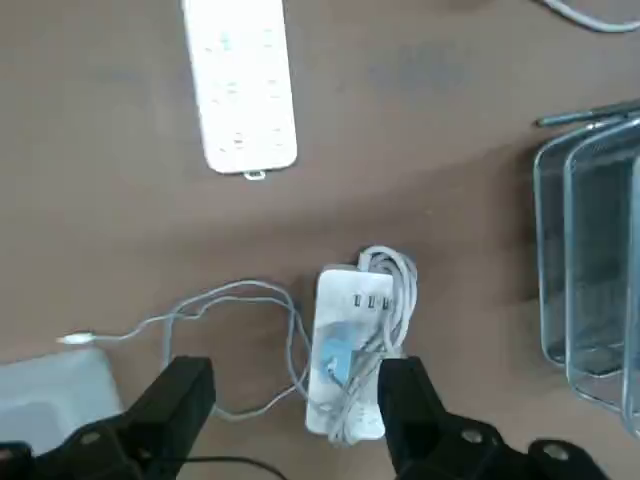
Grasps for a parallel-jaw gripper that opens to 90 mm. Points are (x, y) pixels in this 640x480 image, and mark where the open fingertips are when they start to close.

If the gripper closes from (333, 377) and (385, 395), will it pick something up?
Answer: No

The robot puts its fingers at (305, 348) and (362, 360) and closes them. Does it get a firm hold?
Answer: Yes

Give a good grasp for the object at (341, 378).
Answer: [[313, 348], [355, 357]]

